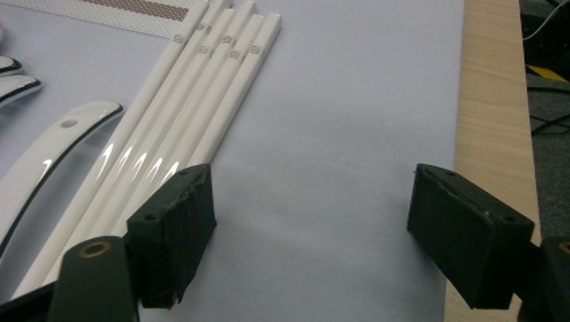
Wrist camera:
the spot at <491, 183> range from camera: 0.13 m
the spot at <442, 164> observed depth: 0.12 m
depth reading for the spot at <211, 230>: 0.10 m
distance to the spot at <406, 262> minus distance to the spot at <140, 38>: -0.06 m
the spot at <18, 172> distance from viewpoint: 0.10 m
